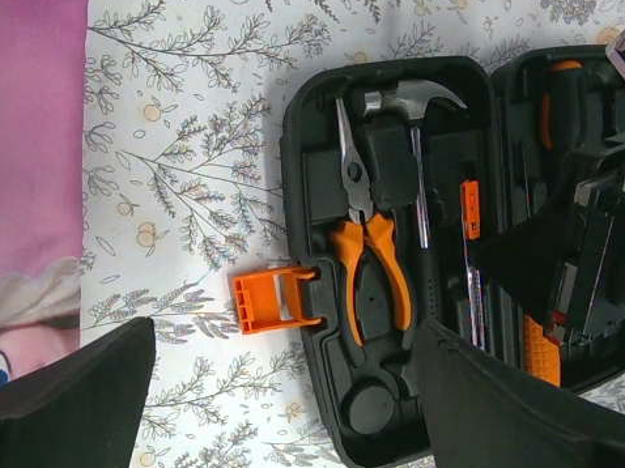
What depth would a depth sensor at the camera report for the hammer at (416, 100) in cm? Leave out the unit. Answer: 31.9
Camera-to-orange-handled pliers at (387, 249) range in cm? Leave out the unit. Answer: 31.7
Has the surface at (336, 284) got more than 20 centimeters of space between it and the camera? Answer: yes
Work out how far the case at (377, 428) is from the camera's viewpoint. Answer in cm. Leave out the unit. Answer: 33.5
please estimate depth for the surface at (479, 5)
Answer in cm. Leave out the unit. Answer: 36.2
